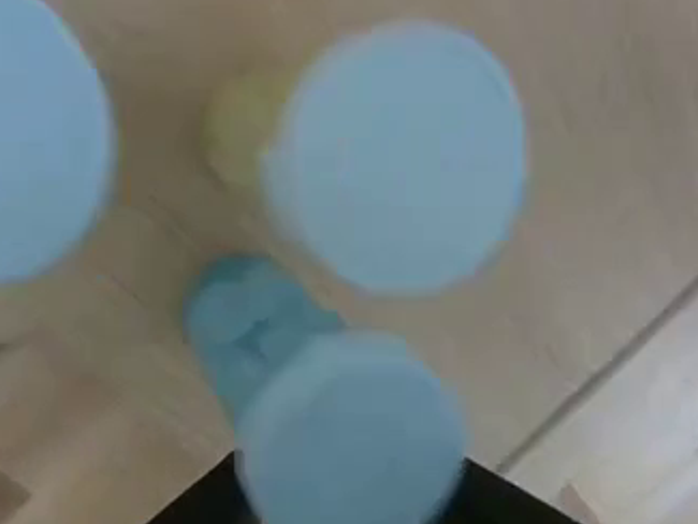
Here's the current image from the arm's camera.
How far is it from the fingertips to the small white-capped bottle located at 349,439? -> approximately 30 mm
